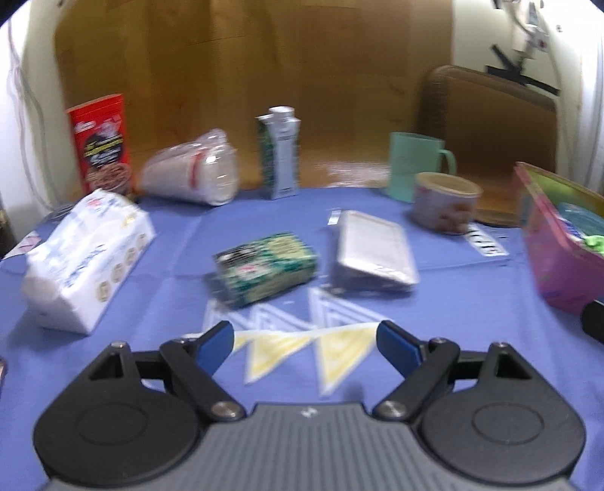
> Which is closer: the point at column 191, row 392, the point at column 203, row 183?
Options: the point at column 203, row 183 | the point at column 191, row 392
the point at column 191, row 392
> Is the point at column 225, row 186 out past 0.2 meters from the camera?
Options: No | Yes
Yes
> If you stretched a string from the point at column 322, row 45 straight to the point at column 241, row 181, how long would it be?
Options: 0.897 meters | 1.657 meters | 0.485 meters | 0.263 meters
0.263 meters
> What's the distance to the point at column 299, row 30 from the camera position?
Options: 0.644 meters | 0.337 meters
0.337 meters
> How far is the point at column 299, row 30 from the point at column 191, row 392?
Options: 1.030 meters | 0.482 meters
0.482 meters
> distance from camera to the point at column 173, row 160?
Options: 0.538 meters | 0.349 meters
0.349 meters
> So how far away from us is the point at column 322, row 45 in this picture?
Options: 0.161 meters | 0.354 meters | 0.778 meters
0.354 meters
